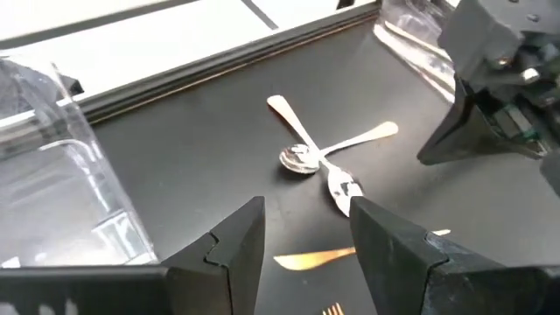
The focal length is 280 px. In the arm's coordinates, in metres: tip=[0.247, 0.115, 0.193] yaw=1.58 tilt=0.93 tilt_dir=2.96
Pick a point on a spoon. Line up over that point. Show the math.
Spoon: pixel (298, 160)
Spot straight below the gripper: (245, 286)
Gap right in the image ≈ 0.049 m
Gap up in the image ≈ 0.132 m
Image right, in the arm's axes = (cos(yaw), sin(yaw)) = (cos(1.58), sin(1.58)) = (-0.009, 1.000)
Image up, in the arm's axes = (-sin(yaw), cos(yaw)) = (-1.000, -0.009)
Move = gap right × image right + gap up × image up = 0.049 × (-0.009, 1.000) + 0.132 × (-1.000, -0.009) = (-0.132, 0.048) m
New position = tip + move = (0.247, 0.115) + (-0.132, 0.048) = (0.115, 0.163) m
Distance to move = √((-0.132)² + 0.048²) = 0.140 m
Lined up before moving (within 0.02 m)? 0.140 ≥ 0.02, so no
